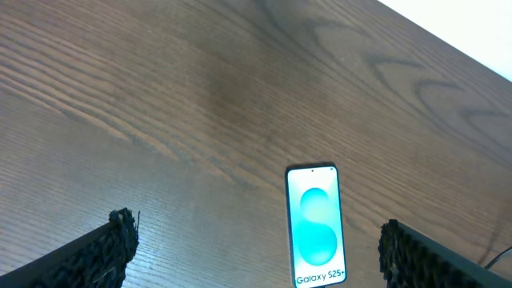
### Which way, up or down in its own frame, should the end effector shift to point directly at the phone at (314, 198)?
down

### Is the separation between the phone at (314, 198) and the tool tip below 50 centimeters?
yes

